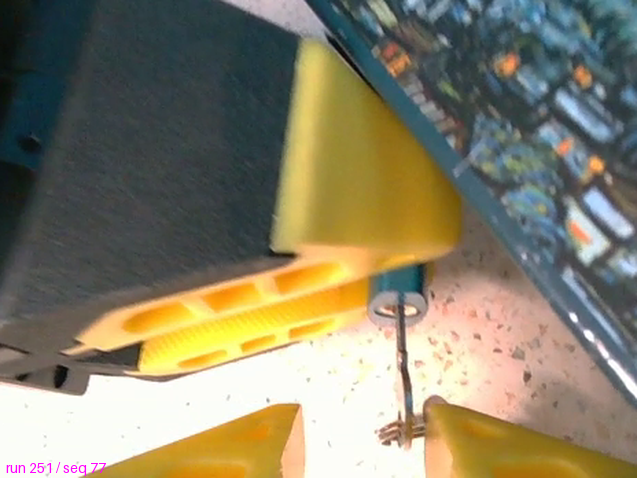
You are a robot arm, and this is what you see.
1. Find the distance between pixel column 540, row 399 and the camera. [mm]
Around 120 mm.
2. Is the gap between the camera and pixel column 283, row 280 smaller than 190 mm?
Yes.
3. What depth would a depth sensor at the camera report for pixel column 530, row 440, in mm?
Around 74 mm.
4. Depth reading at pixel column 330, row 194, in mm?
Around 77 mm.
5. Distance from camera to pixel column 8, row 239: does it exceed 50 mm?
Yes.
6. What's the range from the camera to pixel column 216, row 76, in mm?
Around 80 mm.
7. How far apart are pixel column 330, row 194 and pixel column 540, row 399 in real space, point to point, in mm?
Around 78 mm.
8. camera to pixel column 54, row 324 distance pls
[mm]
Around 71 mm.
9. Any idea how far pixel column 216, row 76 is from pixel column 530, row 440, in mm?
Around 69 mm.
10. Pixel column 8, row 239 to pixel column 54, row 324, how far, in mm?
Around 17 mm.
